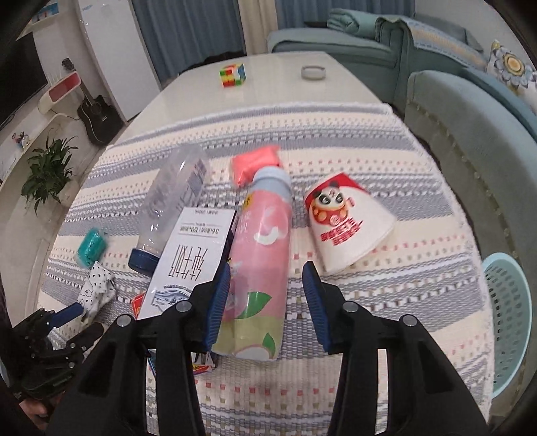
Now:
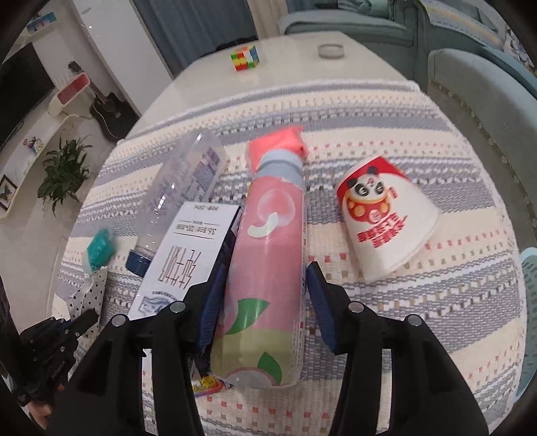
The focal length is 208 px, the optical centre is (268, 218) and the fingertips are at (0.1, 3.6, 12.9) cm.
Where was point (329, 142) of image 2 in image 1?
[302, 159]
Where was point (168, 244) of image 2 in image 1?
[174, 243]
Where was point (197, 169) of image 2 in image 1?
[191, 178]
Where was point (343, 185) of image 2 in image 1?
[310, 196]
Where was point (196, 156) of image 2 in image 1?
[189, 166]
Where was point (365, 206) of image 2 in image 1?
[327, 212]
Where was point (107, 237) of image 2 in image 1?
[98, 236]
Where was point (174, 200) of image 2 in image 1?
[165, 205]
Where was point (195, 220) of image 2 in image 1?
[198, 222]
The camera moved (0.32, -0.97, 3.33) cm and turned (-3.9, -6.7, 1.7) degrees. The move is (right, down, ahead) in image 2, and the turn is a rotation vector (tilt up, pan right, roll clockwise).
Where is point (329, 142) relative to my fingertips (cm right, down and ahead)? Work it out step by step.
Match in image 1: (302, 159)
Lens distortion: small
With the camera's turn undone = (302, 159) rotated by (3.9, 6.7, -1.7) degrees = (327, 140)
Parallax in x = 327 - 329 = -2 px, too small to triangulate
Depth: about 21.7 cm
Right of the camera: about 6.9 cm
Down from the camera: about -8.6 cm
From the fingertips = (right, down, depth) - fingertips = (6.9, -8.6, 21.7) - (0.1, 3.6, 12.9) = (6.8, -12.2, 8.8) cm
Is that point where the fingertips would close? no
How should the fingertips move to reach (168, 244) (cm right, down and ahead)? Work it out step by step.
Match in image 1: (174, 243)
Lens distortion: too large to triangulate
Depth: about 14.1 cm
Right of the camera: about -7.5 cm
Down from the camera: about 2.0 cm
From the fingertips = (right, down, depth) - fingertips = (-7.5, 2.0, 14.1) - (0.1, 3.6, 12.9) = (-7.6, -1.6, 1.2) cm
Is that point where the fingertips would close? no
